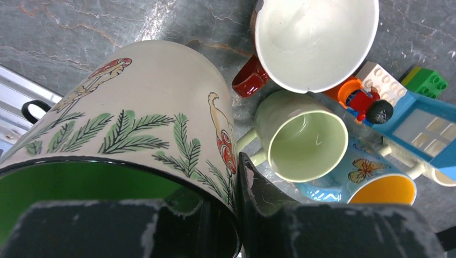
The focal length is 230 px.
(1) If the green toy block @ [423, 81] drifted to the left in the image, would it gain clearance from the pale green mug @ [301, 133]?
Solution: No
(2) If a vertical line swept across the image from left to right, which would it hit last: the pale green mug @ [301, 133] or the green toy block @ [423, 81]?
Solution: The green toy block
